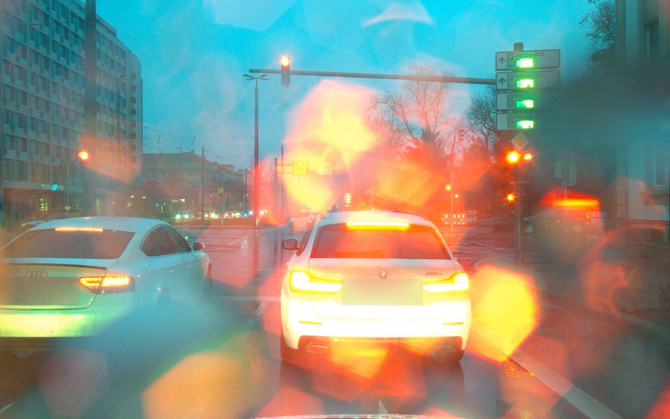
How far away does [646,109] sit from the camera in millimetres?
17135

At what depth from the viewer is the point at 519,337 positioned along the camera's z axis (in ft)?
15.3

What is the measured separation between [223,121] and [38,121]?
133 ft

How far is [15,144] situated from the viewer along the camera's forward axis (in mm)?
69430

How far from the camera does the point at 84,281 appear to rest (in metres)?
5.01

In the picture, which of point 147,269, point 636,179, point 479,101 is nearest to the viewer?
point 147,269

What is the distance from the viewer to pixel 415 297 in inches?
191

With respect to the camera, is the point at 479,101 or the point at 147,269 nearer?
the point at 147,269

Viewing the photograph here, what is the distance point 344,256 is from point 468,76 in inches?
507

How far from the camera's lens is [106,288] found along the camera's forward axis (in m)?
5.06

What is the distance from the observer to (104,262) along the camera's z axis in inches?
203

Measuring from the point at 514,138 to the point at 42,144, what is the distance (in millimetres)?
74540

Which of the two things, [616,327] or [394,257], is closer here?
[394,257]

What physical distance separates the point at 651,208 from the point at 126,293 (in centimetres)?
1633

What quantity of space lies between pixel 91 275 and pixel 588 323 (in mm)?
6562

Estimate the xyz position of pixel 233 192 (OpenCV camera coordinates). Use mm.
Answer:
(-9250, -1084, 48777)

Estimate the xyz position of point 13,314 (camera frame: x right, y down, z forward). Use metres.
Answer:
(-2.85, 0.90, 4.90)

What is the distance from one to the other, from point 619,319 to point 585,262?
26.6 feet

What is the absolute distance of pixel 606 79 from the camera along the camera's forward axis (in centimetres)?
1559

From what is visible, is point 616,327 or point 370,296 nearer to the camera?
point 370,296

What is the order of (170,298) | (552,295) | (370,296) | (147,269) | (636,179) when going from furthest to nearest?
(636,179) → (552,295) → (170,298) → (147,269) → (370,296)

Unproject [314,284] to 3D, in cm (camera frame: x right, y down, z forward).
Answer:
(-22, 64, 483)

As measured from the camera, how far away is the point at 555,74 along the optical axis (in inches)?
635
